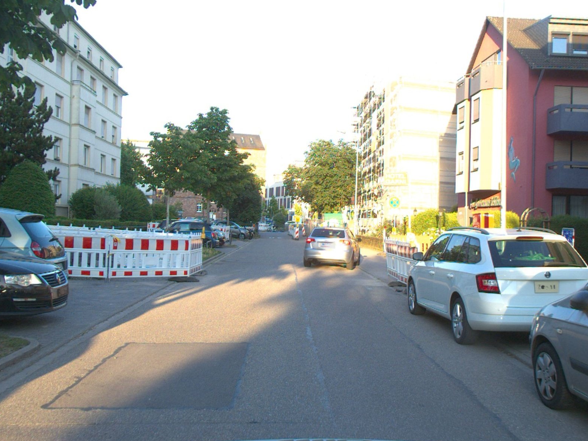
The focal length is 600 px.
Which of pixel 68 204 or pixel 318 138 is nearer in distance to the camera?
pixel 68 204

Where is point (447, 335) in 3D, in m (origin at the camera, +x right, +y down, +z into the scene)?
(2.14, 1.54, 8.43)

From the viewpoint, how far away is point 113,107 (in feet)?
192

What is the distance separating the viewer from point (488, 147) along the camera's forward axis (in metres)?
34.9

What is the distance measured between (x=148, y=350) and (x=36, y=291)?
195 centimetres

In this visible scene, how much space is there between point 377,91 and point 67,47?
6218cm

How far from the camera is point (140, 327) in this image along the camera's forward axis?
847 centimetres

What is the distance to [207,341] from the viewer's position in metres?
7.49

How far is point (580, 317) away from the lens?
15.9ft

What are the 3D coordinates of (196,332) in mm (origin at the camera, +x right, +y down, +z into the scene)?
(-1314, 1436, 8131)

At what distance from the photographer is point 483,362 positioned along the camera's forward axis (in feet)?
22.8

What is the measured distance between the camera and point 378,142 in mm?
57711

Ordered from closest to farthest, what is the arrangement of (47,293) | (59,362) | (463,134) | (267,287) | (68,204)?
(59,362) < (47,293) < (267,287) < (463,134) < (68,204)

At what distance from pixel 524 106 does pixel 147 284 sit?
25.5 m

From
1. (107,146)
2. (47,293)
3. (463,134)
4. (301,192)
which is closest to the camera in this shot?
(47,293)

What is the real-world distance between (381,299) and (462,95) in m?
28.9

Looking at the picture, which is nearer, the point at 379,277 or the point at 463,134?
the point at 379,277

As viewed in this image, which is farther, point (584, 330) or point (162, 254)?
point (162, 254)

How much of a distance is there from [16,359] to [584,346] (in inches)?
214

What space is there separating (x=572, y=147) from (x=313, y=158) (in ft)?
121

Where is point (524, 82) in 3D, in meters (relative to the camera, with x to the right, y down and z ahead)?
(12.47, -7.12, 32.55)

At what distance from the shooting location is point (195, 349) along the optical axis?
7004mm

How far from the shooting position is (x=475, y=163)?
3656 cm
